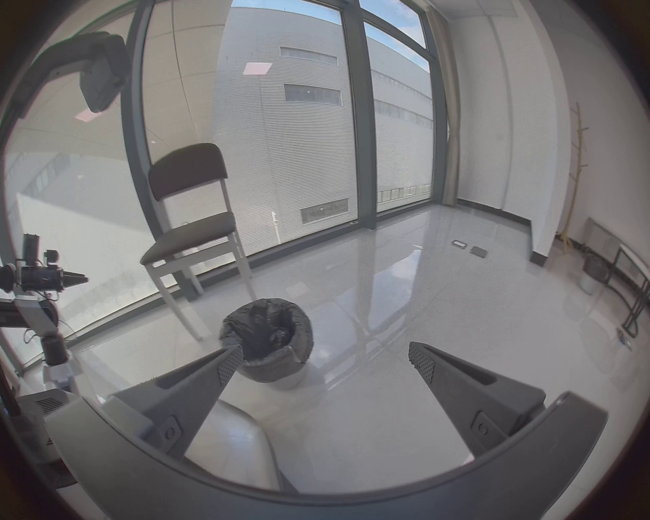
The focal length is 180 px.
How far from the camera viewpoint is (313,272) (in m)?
1.04

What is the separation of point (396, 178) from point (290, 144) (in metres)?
1.26

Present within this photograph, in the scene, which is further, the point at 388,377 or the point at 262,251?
the point at 262,251

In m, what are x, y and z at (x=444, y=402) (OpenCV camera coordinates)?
(0.055, 0.064, 0.055)

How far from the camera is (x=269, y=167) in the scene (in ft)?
3.35

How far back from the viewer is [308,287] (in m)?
0.92

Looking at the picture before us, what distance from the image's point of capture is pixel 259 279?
3.322 feet

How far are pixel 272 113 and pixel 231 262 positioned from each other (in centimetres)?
100.6

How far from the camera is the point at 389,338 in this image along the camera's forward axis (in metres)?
0.61

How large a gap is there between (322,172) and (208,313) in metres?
1.20

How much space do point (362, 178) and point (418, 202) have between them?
123.8cm

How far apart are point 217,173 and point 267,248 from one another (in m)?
0.64

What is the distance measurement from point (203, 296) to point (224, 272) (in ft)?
0.65

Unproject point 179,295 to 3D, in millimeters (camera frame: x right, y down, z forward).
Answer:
(-894, 214, 883)

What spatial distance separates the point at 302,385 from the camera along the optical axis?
19.27 inches

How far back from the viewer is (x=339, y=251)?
1238 mm

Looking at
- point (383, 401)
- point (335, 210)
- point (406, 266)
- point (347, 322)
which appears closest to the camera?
point (383, 401)

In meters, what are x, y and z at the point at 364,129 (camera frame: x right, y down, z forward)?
(0.330, -1.049, 1.182)

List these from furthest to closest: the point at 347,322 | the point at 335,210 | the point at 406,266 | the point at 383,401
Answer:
the point at 335,210
the point at 406,266
the point at 347,322
the point at 383,401

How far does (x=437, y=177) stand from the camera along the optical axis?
7.048 ft

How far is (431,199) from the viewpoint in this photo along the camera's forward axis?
227.5 cm

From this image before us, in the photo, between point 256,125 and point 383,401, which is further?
point 256,125
